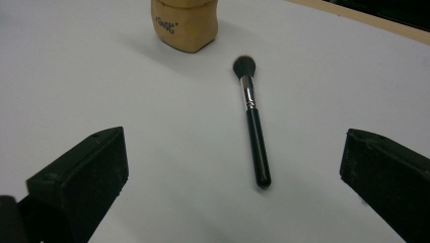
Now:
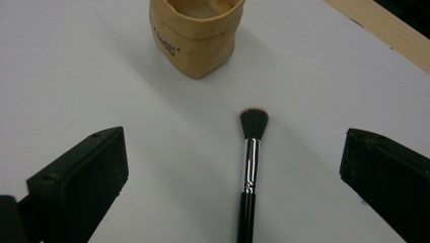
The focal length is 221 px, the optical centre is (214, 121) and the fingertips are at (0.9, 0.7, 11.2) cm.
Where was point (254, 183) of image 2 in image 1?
[254, 103]
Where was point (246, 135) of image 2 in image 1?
[241, 75]
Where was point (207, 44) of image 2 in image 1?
[197, 13]
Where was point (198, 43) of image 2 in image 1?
[190, 11]
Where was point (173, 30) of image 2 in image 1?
[171, 6]
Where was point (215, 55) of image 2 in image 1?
[204, 26]
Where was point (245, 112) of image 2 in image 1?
[236, 61]
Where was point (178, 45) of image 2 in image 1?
[176, 19]
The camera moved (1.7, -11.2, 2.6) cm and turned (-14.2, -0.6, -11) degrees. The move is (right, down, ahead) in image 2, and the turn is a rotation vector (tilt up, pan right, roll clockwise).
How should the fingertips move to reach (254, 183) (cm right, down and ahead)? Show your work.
Same point in image 1: (254, 103)
Lens distortion: small
With the camera's turn undone = (254, 103) rotated by (14.2, 0.6, 11) degrees = (267, 55)
Disparity in y = 55 − 183 = -128 px
Pixels from centre = 55 − 121 = -66 px
Depth = (focal length × move down − pixels from centre × move ahead) / disparity = (221 × (-11.2) − (-66) × 2.6) / (-128) = (-2475.2 − (-171.6)) / (-128) = -2303.6 / (-128) = 18.0 cm
Right of the camera = (x − centre x) × depth / focal length = (254 − 214) × 18.0 / 221 = 3.3 cm
Down from the camera = (y − centre y) × depth / focal length = (183 − 121) × 18.0 / 221 = 5.0 cm
Offset = (right, down, depth) − fingertips = (3.3, 5.0, 18.0) − (0.9, 0.7, 11.2) = (2.4, 4.3, 6.8) cm
If I closed now, would that point be between the fingertips? no
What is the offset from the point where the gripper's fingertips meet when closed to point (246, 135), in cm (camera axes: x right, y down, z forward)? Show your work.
Same point in image 1: (241, 75)
Lens distortion: small
With the camera's turn undone = (241, 75) rotated by (14.2, 0.6, 11) degrees = (260, 21)
Disparity in y = 21 − 135 = -114 px
Pixels from centre = 21 − 121 = -100 px
Depth = (focal length × move down − pixels from centre × move ahead) / disparity = (221 × (-11.2) − (-100) × 2.6) / (-114) = (-2475.2 − (-260)) / (-114) = -2215.2 / (-114) = 19.4 cm
Right of the camera = (x − centre x) × depth / focal length = (246 − 214) × 19.4 / 221 = 2.8 cm
Down from the camera = (y − centre y) × depth / focal length = (135 − 121) × 19.4 / 221 = 1.2 cm
Offset = (right, down, depth) − fingertips = (2.8, 1.2, 19.4) − (0.9, 0.7, 11.2) = (1.9, 0.5, 8.2) cm
If I closed now, would that point be between the fingertips? no
